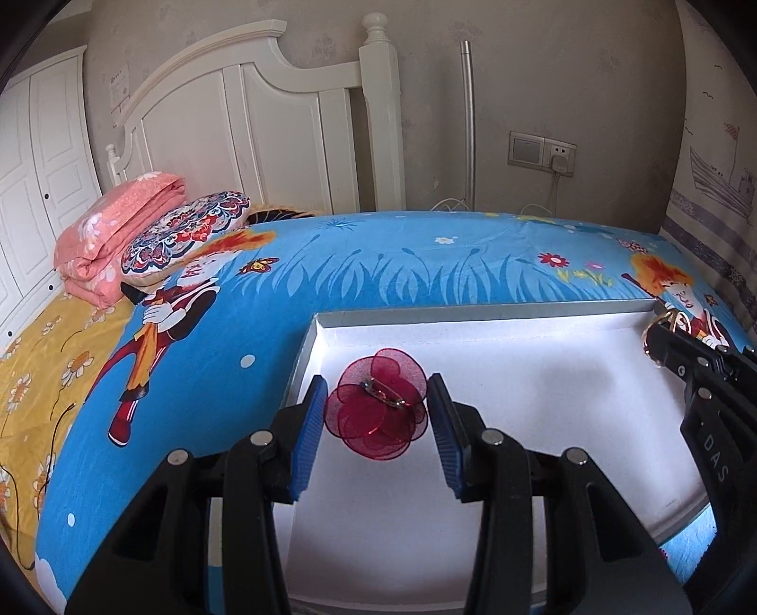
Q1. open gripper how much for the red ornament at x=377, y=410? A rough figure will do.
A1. 41 millimetres

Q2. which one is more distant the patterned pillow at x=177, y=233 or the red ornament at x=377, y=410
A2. the patterned pillow

